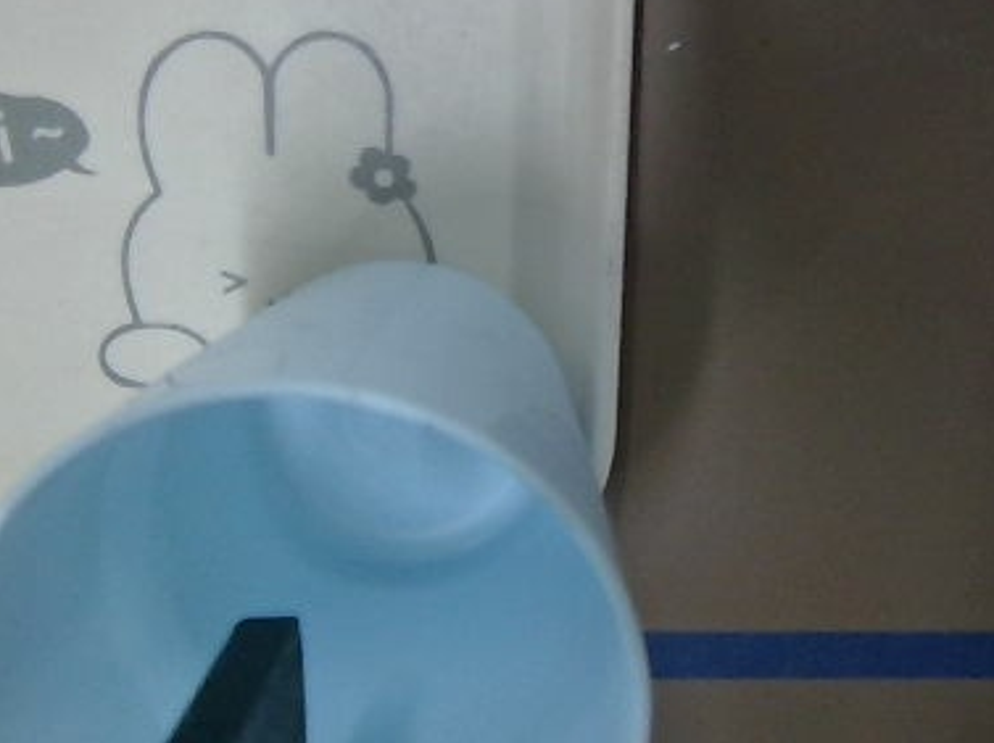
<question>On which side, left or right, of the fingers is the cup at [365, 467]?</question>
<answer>Left.</answer>
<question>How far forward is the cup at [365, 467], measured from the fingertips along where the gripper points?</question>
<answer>Approx. 5.6 cm.</answer>
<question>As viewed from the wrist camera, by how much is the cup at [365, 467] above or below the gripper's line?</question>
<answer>Up 0.4 cm.</answer>
